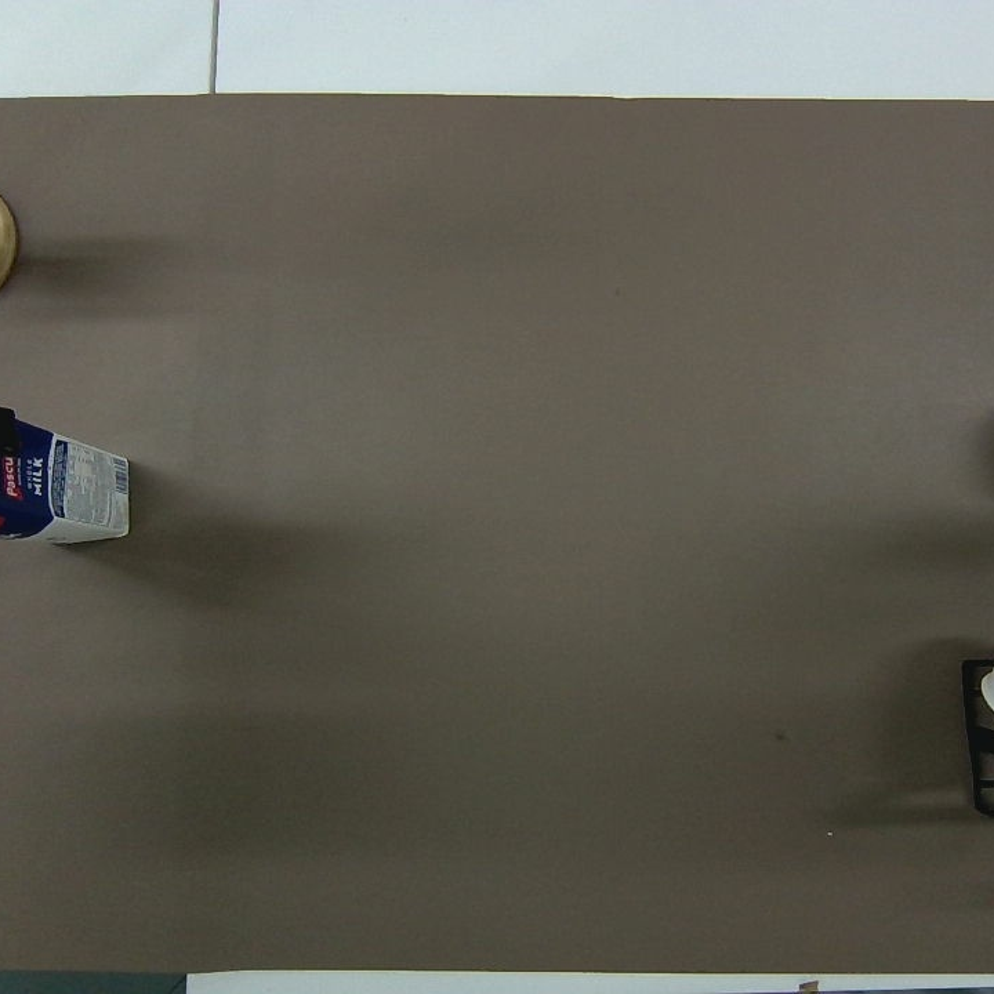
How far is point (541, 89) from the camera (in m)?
0.90
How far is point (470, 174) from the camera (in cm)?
88.8
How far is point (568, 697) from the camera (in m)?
0.84
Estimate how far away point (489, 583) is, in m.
0.85
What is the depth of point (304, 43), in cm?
91.1
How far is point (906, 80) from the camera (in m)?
0.91
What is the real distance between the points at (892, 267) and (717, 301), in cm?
16.7
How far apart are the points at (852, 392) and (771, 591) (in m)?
0.20
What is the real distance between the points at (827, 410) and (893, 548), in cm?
13.8
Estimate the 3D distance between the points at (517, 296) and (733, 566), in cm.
31.9
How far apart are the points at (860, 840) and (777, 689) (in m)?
0.15
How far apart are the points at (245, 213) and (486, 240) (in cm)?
22.8
